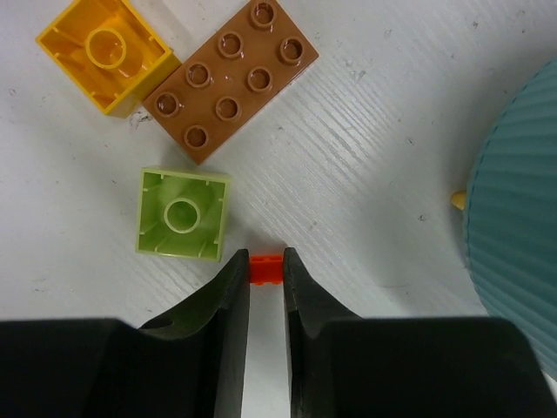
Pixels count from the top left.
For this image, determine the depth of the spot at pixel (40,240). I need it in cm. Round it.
Roughly 15 centimetres from the viewpoint.
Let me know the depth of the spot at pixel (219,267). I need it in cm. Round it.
The camera is 15 centimetres from the spot at pixel (219,267).
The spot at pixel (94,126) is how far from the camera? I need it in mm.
Roughly 138 millimetres from the viewpoint.
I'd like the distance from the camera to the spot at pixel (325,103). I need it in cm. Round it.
The spot at pixel (325,103) sits about 14 centimetres away.
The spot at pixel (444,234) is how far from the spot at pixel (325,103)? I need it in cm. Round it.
roughly 8 centimetres
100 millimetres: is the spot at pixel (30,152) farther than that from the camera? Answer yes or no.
yes
